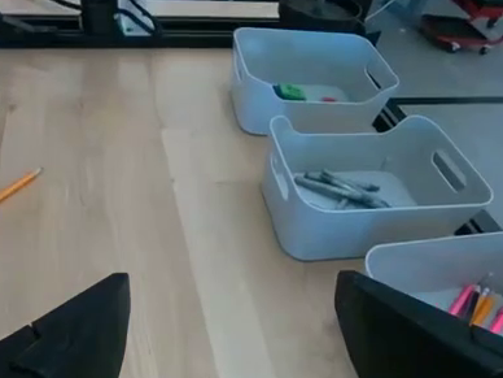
**How far off is the pencil at (0,196) from whoever took this picture? Use a full sentence.**
The camera's distance to the pencil at (0,196) comes out to 42.6 cm.

**what's the side-to-side gap from the fingers to the pencil at (0,196)
Use a full sentence.**
The off-center distance of the pencil at (0,196) from the gripper centerline is 20.5 cm to the left.

